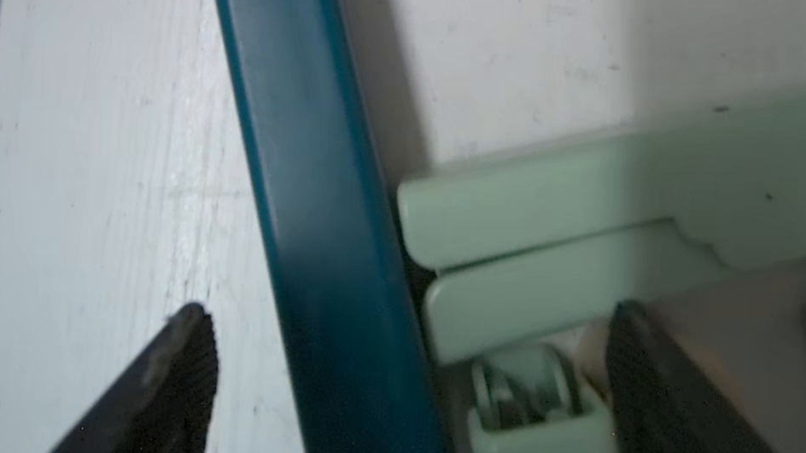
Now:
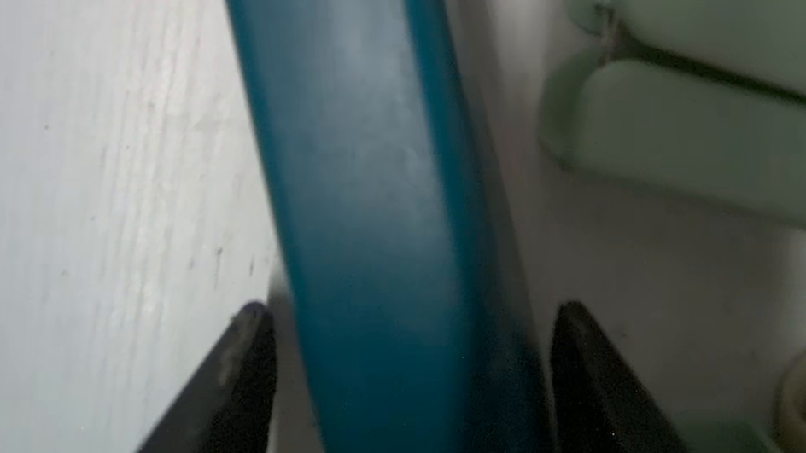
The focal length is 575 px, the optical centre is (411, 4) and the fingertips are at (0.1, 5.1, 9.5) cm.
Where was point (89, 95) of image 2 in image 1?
[100, 181]
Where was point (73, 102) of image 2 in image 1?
[90, 186]
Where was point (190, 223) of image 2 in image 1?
[167, 265]
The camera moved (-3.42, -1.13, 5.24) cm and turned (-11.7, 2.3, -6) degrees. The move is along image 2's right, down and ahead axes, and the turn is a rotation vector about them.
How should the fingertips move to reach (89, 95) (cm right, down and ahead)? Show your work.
Match in image 1: (100, 181)
Lens distortion: small, but non-square pixels can throw off triangulation
Estimated depth ≈ 9.7 cm
Right of the camera = (x - centre x) · depth / focal length = (89 - 411) · 9.7 / 575 = -5.4 cm
Down from the camera = (y - centre y) · depth / focal length = (95 - 4) · 9.7 / 575 = 1.5 cm
From the fingertips = (right, down, depth) - fingertips = (-5.4, 1.5, 9.7) - (0.1, 5.1, 9.5) = (-5.5, -3.6, 0.2) cm
Between the fingers? no
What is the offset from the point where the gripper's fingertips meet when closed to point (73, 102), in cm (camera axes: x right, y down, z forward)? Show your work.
Match in image 1: (90, 186)
Lens distortion: small, but non-square pixels can throw off triangulation
Estimated depth ≈ 9.7 cm
Right of the camera = (x - centre x) · depth / focal length = (73 - 411) · 9.7 / 575 = -5.7 cm
Down from the camera = (y - centre y) · depth / focal length = (102 - 4) · 9.7 / 575 = 1.7 cm
From the fingertips = (right, down, depth) - fingertips = (-5.7, 1.7, 9.7) - (0.1, 5.1, 9.5) = (-5.8, -3.4, 0.2) cm
Between the fingers? no
